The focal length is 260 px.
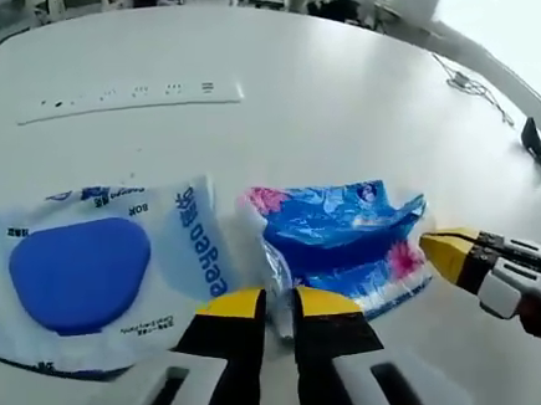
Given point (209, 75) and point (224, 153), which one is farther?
point (209, 75)

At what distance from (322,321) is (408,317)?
0.12m

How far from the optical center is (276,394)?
120 millimetres

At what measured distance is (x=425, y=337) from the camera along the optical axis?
15.2 centimetres

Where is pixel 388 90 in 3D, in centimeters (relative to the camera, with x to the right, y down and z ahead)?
(21.5, -19.9, 41.0)

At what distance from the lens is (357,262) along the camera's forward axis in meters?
0.18

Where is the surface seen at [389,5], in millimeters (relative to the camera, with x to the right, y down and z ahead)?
(1336, -2127, 2066)

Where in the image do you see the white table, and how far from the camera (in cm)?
(258, 47), 41.2 cm

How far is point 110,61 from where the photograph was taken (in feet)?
1.02

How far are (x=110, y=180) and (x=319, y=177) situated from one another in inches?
7.10

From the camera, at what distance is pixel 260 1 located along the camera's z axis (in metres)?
2.32

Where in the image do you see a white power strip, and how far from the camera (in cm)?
(134, 96), 26.1 cm

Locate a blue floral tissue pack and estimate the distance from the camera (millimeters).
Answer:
(345,231), 163 millimeters

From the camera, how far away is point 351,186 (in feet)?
0.69

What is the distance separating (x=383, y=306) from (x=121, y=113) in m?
0.30

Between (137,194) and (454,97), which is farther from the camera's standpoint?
(454,97)

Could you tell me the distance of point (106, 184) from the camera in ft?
0.60

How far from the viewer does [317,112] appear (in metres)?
0.30

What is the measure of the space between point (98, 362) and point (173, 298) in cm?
6.0

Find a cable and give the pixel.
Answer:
[475, 83]

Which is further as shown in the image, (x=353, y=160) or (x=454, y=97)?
(x=454, y=97)

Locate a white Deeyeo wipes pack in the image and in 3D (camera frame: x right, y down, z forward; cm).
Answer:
[83,271], at (-11.2, 4.5, 12.6)
